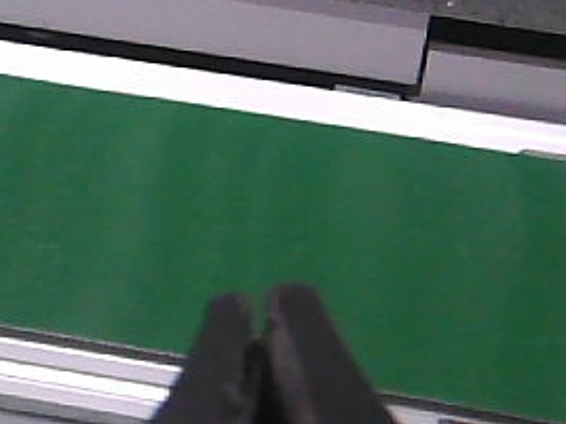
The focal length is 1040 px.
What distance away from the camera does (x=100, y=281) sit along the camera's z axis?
31.0cm

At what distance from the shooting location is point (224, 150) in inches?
15.13

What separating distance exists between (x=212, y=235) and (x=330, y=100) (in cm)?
26.6

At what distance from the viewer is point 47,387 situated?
0.293 meters

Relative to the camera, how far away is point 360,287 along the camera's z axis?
1.061ft

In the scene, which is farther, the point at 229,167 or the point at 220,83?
the point at 220,83

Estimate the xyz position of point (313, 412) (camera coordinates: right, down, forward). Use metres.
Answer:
(0.002, 0.016, 0.088)

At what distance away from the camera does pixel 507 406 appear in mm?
287

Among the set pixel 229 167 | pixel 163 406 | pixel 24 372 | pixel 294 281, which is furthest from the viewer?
pixel 229 167

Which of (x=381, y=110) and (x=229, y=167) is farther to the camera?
(x=381, y=110)

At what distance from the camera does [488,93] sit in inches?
23.70

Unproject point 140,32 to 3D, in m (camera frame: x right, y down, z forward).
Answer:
(-0.083, -0.105, 0.599)

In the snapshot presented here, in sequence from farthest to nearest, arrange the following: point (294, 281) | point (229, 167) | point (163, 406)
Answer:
point (229, 167)
point (294, 281)
point (163, 406)

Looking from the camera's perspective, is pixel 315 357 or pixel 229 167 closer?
pixel 315 357

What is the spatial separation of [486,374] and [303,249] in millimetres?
72

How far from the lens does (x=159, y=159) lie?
375 millimetres

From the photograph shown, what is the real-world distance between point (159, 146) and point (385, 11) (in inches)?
9.32

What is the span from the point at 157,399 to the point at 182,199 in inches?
3.33

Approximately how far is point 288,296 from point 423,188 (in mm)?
269

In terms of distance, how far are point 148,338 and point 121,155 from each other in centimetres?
10.0

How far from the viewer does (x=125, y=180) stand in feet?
1.181

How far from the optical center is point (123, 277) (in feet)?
1.030

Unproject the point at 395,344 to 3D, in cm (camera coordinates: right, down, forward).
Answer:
(3.2, 3.7, 30.3)
